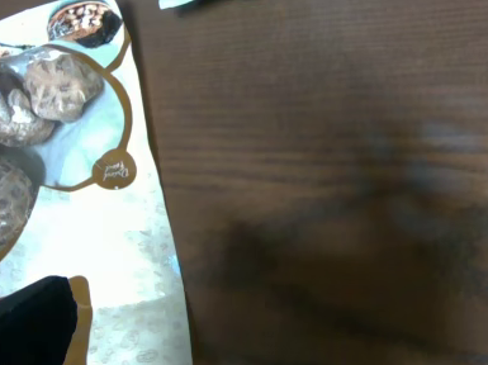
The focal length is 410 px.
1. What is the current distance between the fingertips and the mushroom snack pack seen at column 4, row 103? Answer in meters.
0.192 m
